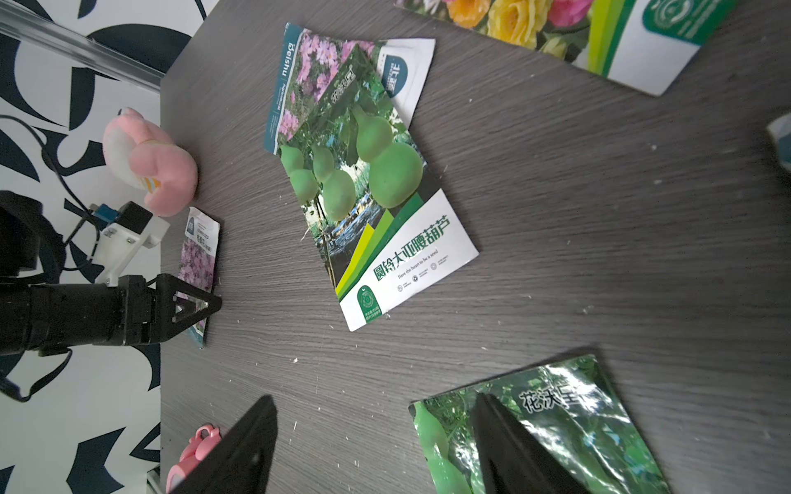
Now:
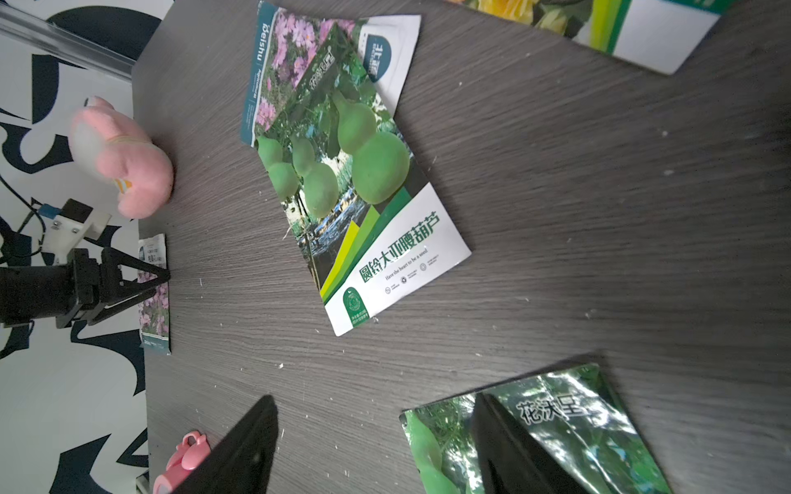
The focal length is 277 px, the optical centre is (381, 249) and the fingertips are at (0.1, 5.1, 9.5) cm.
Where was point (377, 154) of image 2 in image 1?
[393, 163]
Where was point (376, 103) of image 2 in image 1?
[393, 116]
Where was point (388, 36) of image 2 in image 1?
[405, 57]
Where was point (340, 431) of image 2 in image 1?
[351, 423]
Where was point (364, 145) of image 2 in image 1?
[381, 154]
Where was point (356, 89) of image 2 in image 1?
[375, 104]
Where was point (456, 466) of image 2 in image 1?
[461, 453]
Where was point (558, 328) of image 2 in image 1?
[558, 323]
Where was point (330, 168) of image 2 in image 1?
[348, 175]
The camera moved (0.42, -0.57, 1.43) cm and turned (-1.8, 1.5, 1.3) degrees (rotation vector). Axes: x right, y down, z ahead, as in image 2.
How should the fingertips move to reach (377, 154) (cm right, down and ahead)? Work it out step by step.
Match in image 1: (393, 163)
Lens distortion: small
With the camera's turn undone = (393, 163) rotated by (1.8, -1.5, -1.3) degrees = (384, 153)
Parallax in x = 384 - 377 = 7 px, too small to triangulate
Depth ≈ 17.6 cm
Right of the camera ≈ -0.3 cm
Down from the camera ≈ -5.6 cm
From the fingertips = (right, down, depth) - fingertips = (-0.3, -5.6, 17.6) - (0.1, 5.1, 9.5) = (-0.4, -10.7, 8.1) cm
Would closing now pinch that exact spot? no
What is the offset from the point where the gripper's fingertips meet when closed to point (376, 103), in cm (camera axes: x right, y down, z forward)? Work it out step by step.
Match in image 1: (393, 116)
Lens distortion: small
With the camera's turn undone = (393, 116) rotated by (1.8, -1.5, -1.3) degrees = (383, 105)
Parallax in x = 383 - 376 = 7 px, too small to triangulate
Depth ≈ 17.5 cm
Right of the camera ≈ -0.3 cm
Down from the camera ≈ -8.6 cm
From the fingertips = (right, down, depth) - fingertips = (-0.3, -8.6, 17.5) - (0.1, 5.1, 9.5) = (-0.4, -13.7, 8.0) cm
Would closing now pinch that exact spot? no
